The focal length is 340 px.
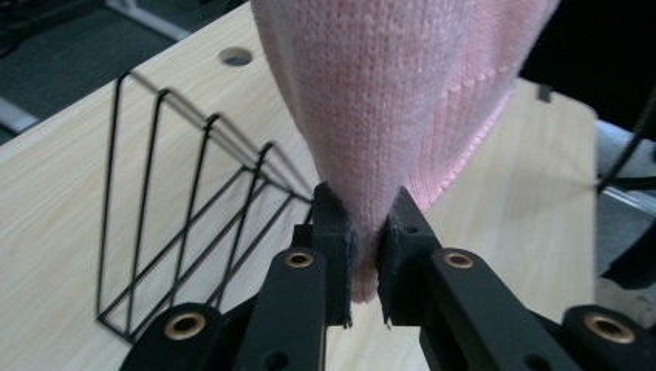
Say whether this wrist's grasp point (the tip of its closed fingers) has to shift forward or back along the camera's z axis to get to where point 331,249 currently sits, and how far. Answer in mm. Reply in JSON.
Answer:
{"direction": "back", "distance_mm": 34}

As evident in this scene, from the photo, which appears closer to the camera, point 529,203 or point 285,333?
point 285,333

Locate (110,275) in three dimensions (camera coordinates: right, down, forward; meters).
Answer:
(-0.188, 0.078, 0.287)

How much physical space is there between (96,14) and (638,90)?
2.13 m

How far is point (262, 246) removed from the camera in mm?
323

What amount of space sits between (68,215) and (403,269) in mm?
353

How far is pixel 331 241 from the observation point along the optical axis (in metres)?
0.08

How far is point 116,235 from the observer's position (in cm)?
31.0

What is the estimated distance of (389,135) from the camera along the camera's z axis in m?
0.07

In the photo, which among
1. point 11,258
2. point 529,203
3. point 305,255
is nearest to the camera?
point 305,255

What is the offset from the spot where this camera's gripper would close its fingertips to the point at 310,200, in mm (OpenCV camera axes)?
(-29, 8, 246)

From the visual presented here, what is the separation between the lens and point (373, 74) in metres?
0.06

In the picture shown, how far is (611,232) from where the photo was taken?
4.131ft

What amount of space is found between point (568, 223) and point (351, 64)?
1.439ft

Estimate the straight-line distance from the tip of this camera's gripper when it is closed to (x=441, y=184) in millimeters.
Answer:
50

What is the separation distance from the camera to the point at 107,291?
280 mm

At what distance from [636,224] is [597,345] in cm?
170.6

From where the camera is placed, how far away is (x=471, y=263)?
0.07 metres

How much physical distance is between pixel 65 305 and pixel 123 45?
165.4 centimetres

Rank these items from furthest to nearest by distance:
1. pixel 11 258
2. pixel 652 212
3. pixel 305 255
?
pixel 652 212, pixel 11 258, pixel 305 255

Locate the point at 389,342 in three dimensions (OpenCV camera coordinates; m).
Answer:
(0.052, 0.135, 0.288)

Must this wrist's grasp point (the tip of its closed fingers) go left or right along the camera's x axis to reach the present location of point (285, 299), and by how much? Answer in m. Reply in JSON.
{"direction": "left", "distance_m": 0.017}

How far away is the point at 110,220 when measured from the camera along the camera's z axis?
1.044 ft

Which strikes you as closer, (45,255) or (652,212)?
(45,255)

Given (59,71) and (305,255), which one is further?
(59,71)

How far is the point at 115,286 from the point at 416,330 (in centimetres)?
26.3

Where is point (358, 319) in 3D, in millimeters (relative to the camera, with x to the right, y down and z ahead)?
(26, 118, 295)
